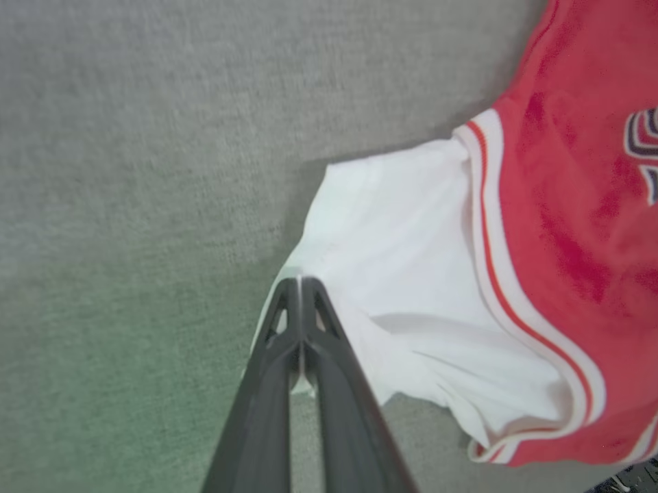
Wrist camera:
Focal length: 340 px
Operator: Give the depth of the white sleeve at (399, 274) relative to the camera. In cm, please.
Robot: 12.5 cm
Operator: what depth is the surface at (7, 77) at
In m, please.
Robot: 0.092 m
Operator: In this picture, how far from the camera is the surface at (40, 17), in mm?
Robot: 96 mm
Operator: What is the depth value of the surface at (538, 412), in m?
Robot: 0.144 m
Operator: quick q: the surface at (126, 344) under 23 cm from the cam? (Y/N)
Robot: Y
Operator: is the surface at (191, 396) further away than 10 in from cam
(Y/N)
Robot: N
